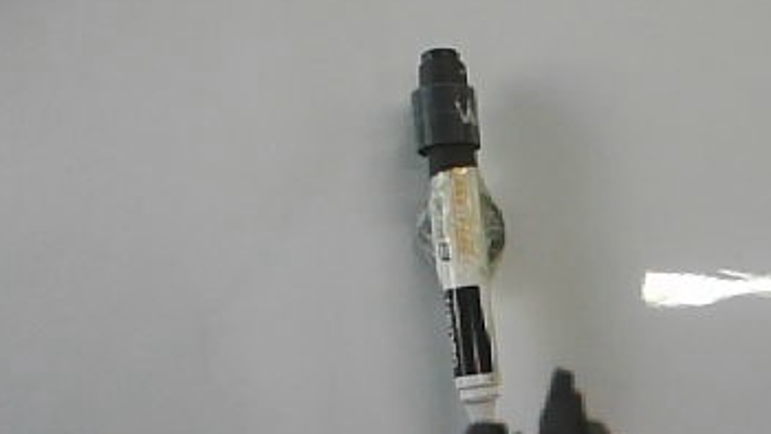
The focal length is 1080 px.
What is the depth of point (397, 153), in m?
0.380
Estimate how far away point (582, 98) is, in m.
0.382
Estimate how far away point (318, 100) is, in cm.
38.3
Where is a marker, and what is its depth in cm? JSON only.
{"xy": [463, 230], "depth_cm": 35.0}
